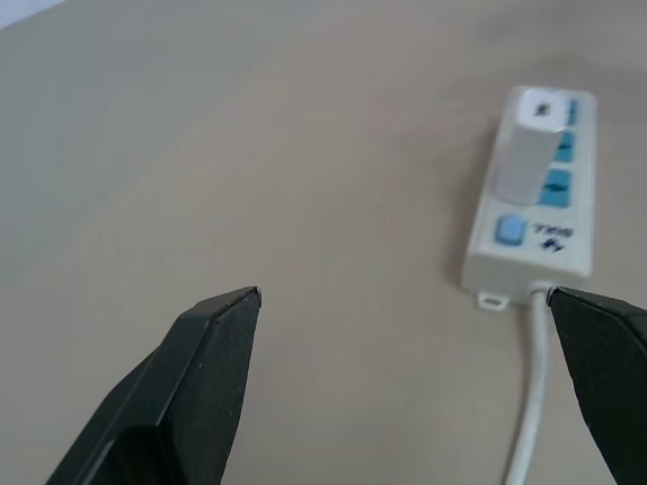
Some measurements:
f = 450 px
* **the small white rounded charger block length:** 5.7cm
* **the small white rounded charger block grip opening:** 2.2cm
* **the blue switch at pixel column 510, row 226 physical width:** 1.3cm
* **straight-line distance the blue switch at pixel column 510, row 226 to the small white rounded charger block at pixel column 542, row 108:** 5.7cm
